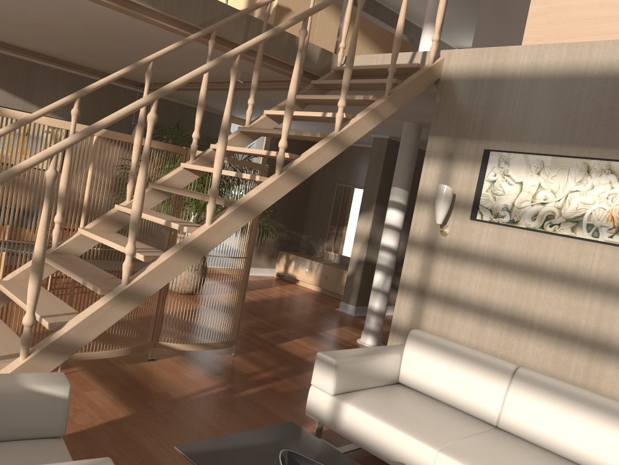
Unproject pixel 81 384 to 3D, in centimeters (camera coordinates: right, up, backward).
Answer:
(-147, -98, -363)

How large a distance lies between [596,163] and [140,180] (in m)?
2.59

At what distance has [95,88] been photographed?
3.38 metres

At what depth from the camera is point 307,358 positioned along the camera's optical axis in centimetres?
515

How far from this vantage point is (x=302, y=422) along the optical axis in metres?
3.69

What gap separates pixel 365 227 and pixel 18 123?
4979 mm

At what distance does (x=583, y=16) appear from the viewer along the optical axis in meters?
3.68

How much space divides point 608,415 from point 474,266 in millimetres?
1310

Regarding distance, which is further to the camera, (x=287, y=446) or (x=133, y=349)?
(x=133, y=349)

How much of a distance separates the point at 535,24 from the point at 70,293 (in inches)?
143

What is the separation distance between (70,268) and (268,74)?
282 centimetres

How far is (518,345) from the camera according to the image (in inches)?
142

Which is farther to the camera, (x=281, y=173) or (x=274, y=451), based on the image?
(x=281, y=173)

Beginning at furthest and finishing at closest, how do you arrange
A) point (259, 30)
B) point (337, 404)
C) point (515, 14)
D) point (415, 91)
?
point (515, 14), point (259, 30), point (415, 91), point (337, 404)

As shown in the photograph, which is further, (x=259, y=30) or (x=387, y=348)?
(x=259, y=30)

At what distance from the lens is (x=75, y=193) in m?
7.00

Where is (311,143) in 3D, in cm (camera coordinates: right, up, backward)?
(4, 152, -962)

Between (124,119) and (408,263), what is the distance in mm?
4680

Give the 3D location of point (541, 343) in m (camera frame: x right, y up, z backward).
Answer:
(1.44, -0.69, -3.50)

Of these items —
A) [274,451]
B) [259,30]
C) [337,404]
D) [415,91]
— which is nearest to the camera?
[274,451]

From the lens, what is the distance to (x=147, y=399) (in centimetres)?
359

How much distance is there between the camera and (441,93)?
416 centimetres

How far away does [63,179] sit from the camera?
3.35 meters
